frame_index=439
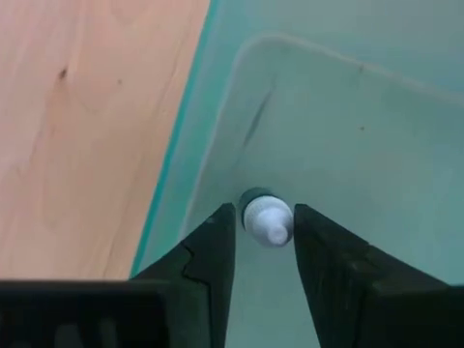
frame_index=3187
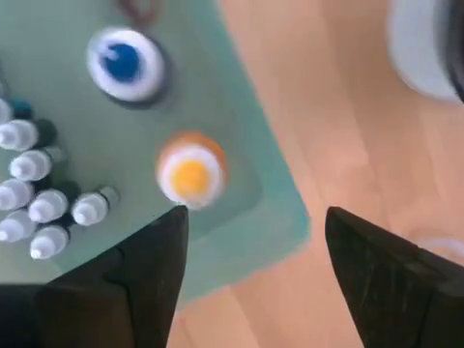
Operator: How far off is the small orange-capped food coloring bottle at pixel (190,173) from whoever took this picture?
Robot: Looks like 13.1 cm.
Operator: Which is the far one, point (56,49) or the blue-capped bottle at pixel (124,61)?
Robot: Probably point (56,49).
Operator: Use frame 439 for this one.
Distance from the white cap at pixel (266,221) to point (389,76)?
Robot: The distance is about 9.2 cm.
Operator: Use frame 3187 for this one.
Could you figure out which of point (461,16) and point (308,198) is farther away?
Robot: Looks like point (308,198).
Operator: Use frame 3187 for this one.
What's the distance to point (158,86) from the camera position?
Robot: Close to 13.3 cm.
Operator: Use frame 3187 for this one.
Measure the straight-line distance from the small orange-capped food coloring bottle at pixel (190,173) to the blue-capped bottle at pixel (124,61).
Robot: Estimated: 5.0 cm.
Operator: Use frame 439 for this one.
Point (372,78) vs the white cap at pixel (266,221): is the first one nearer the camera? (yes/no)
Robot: no
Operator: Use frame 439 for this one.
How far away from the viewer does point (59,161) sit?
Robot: 13.7 cm, roughly.
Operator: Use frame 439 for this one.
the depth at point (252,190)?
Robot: Looks like 14.1 cm.
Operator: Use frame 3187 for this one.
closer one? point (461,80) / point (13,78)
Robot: Pretty sure it's point (461,80).
